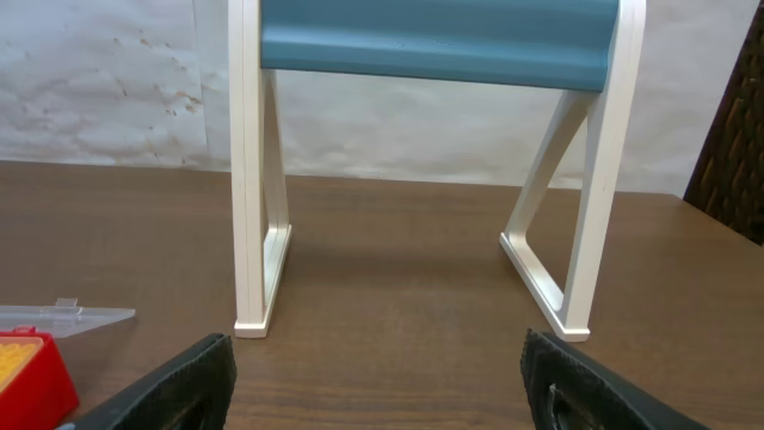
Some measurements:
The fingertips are 18.5 centimetres off the tabletop.
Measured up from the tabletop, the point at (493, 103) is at 13.0 centimetres.
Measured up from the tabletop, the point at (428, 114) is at 10.6 centimetres.
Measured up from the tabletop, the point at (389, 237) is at 0.0 centimetres.
